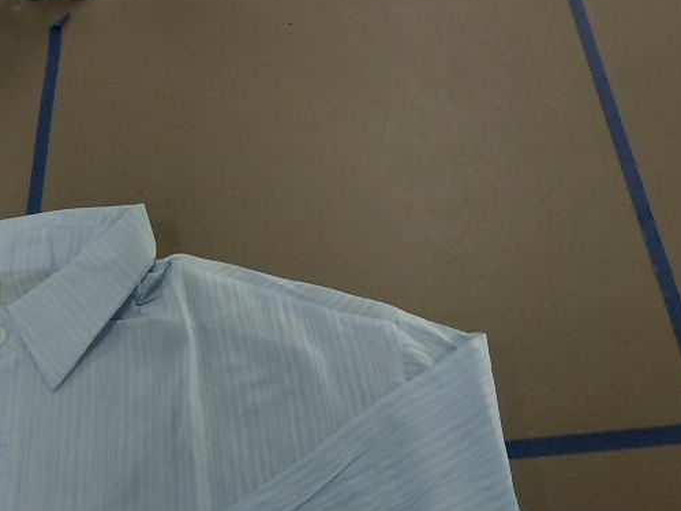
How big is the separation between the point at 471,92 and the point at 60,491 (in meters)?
0.363

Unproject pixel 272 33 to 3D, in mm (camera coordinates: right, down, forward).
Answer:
(-52, -169, 475)

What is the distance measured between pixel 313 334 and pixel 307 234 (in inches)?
2.65

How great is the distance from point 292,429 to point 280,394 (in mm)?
21

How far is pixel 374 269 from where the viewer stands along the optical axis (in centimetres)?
39.5

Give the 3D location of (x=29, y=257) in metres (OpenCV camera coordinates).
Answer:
(-0.204, 0.001, 0.404)

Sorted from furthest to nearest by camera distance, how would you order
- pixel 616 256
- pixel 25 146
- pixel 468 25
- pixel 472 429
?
pixel 468 25 → pixel 25 146 → pixel 616 256 → pixel 472 429

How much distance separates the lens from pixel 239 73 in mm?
461

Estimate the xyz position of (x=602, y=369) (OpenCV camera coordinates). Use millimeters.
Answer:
(148, 64, 367)

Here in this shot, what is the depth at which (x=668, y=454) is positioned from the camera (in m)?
0.347

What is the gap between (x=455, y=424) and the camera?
0.346 metres

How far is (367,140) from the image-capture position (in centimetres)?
43.3

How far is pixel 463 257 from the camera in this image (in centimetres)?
39.6

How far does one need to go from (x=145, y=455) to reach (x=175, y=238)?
0.136 metres

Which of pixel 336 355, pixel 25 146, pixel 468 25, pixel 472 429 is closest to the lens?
pixel 472 429

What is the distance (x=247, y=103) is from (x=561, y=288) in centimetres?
24.6

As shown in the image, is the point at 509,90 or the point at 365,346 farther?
the point at 509,90

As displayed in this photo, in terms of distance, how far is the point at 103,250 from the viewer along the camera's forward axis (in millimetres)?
404

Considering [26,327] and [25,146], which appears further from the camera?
[25,146]

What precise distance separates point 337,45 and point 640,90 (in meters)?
0.214

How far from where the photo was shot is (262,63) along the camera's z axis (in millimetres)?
463

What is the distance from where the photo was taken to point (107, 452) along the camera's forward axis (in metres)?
0.352

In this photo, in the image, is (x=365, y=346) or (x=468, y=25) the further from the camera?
(x=468, y=25)
